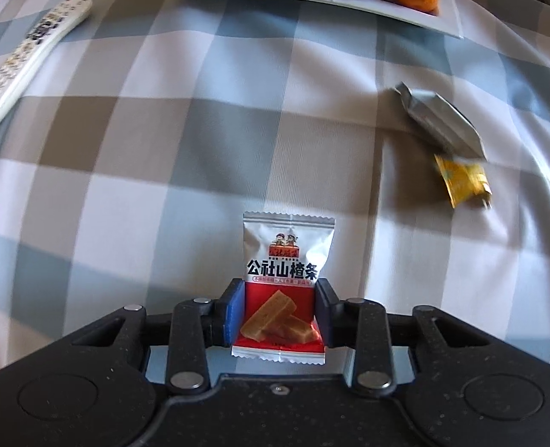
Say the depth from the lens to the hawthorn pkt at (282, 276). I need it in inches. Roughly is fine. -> I'd estimate 5 inches.
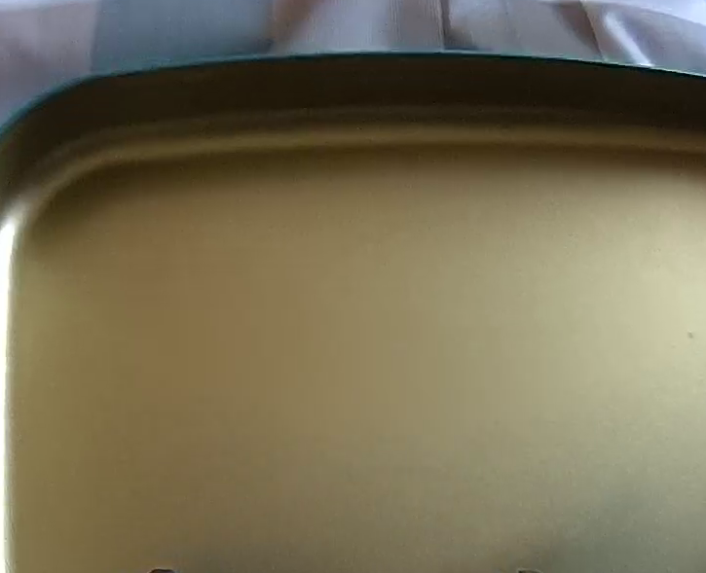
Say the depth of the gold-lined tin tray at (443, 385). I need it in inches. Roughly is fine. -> I'd estimate 8 inches.
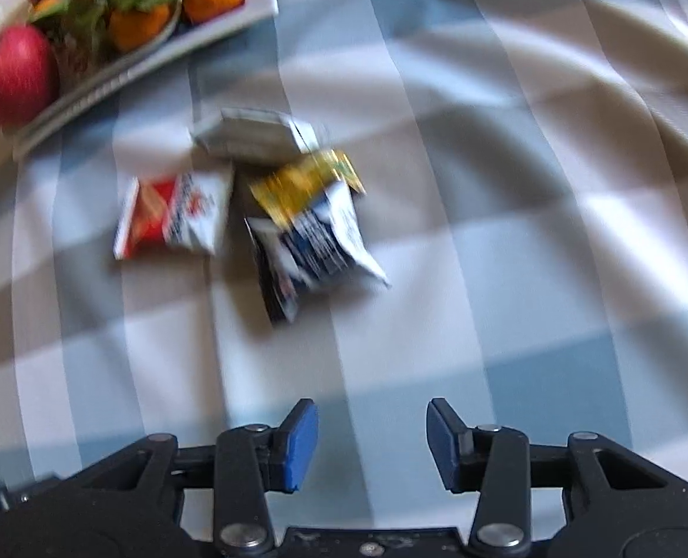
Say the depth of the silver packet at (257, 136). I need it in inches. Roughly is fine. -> I'd estimate 8 inches.
